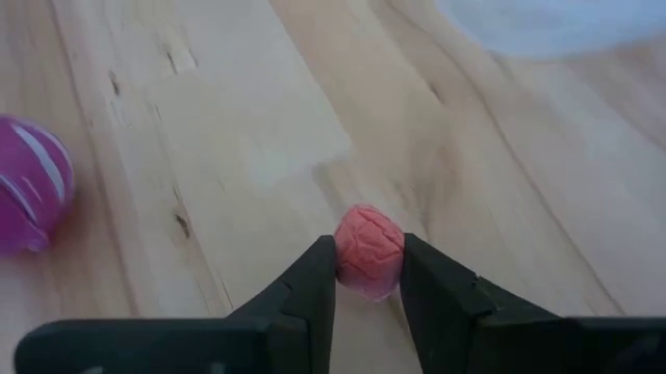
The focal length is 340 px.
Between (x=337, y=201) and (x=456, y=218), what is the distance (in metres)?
0.045

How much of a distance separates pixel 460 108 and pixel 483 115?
0.010 meters

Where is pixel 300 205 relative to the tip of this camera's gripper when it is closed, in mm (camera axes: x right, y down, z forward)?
(-23, -13, 21)

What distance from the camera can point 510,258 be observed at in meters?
0.123

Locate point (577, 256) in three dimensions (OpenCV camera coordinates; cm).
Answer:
(8.9, 2.4, 12.3)

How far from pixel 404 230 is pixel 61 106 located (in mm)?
156

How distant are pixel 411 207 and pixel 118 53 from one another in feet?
0.498

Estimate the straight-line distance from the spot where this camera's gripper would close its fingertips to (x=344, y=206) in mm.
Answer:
25

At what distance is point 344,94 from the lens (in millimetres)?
149

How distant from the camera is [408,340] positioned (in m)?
0.113

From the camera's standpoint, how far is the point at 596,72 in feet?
0.505

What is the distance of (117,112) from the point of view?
145 millimetres

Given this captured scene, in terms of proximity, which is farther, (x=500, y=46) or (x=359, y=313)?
(x=500, y=46)

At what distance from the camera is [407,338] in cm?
11.3

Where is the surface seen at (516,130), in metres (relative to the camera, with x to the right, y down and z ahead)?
(0.077, -0.025, 0.143)

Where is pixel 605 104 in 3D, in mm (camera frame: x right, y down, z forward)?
(119, -38, 148)

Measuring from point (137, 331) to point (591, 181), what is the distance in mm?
159

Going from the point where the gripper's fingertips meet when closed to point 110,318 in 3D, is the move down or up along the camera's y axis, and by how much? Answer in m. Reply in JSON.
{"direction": "down", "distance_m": 0.025}

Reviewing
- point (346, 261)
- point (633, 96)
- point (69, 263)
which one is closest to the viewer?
point (346, 261)

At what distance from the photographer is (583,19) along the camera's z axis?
160 mm

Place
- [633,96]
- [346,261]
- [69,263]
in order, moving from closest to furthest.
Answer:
[346,261]
[69,263]
[633,96]

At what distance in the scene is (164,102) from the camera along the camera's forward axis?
148 millimetres

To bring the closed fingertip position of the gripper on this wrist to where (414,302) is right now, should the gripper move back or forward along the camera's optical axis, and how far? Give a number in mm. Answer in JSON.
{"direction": "back", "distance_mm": 23}

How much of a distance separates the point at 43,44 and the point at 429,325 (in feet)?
0.678

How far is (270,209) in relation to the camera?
129 mm

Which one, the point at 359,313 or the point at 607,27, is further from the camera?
the point at 607,27

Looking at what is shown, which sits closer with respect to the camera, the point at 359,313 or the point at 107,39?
the point at 359,313
